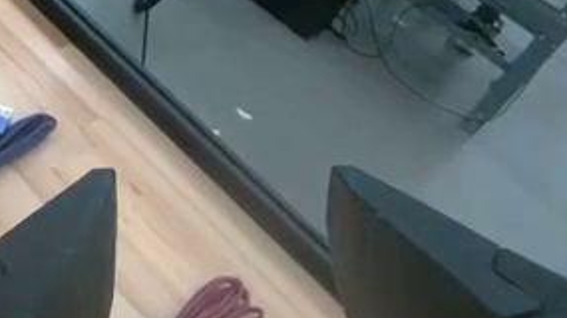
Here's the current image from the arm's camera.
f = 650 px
Along the camera's viewing axis, the point at column 502, row 148 is 2.86 m out.
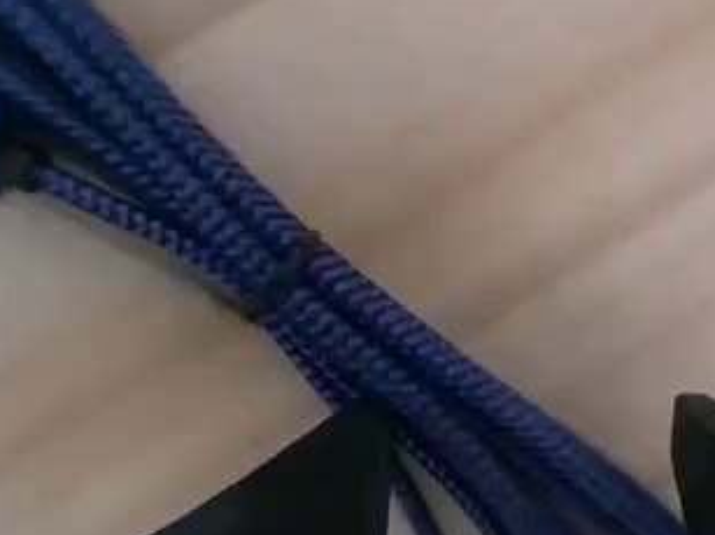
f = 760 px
Along the camera's viewing axis, the point at column 506, row 126 is 0.11 m out.
